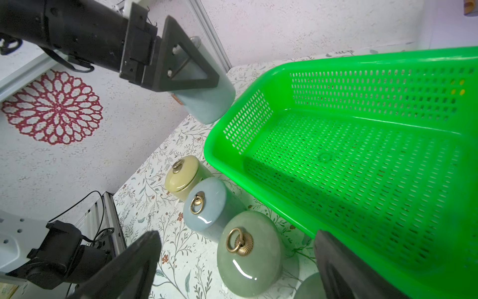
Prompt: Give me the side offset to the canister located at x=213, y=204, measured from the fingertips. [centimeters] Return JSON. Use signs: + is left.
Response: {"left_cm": 3.6}

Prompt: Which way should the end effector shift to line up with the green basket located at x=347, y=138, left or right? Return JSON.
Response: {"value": "right"}

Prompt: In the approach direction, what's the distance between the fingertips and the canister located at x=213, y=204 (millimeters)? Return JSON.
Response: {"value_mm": 120}

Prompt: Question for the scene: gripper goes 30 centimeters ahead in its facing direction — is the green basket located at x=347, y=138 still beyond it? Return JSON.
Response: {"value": false}

